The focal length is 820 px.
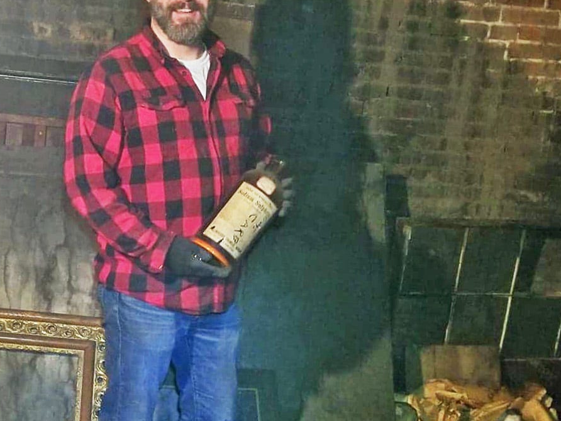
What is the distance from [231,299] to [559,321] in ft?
6.86

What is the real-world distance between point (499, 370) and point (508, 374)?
10 centimetres

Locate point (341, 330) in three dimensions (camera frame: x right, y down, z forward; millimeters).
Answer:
(252, 503, 3460)

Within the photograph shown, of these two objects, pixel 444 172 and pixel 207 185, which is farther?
pixel 444 172

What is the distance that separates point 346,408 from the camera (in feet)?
11.1

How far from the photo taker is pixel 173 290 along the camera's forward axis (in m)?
2.51

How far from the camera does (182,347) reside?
2.71m

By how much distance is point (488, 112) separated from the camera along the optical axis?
12.3ft

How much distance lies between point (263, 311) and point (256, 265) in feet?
0.63

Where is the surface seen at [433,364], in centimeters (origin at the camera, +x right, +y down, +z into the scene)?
(72, 73, 392)

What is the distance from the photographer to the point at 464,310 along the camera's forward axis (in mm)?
3984

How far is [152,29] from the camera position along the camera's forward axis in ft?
8.19

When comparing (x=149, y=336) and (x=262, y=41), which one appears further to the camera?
(x=262, y=41)

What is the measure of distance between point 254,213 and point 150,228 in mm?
313

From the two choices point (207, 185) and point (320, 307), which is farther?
point (320, 307)

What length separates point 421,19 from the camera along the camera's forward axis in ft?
11.8

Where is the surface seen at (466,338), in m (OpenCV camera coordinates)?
(0.89, 0.62, 4.01)

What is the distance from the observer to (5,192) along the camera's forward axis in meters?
3.03

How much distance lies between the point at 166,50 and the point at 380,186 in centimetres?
139

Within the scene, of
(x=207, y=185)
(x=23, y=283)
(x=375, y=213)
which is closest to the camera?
(x=207, y=185)

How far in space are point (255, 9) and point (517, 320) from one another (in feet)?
6.35

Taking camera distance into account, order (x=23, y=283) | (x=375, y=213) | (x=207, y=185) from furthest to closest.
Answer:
1. (x=375, y=213)
2. (x=23, y=283)
3. (x=207, y=185)

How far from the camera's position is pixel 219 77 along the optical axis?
2.60 m
